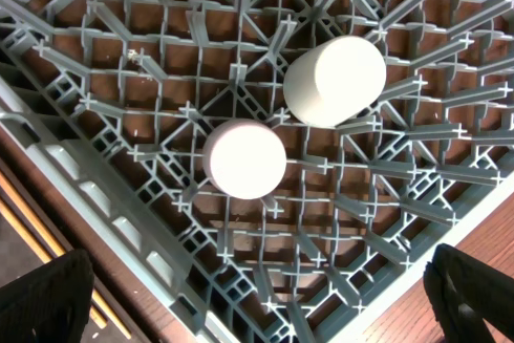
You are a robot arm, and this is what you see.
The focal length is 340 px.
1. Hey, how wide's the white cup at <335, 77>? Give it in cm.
6.0
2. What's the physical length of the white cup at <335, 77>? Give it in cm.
9.1
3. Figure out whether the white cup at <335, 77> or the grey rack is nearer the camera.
white cup
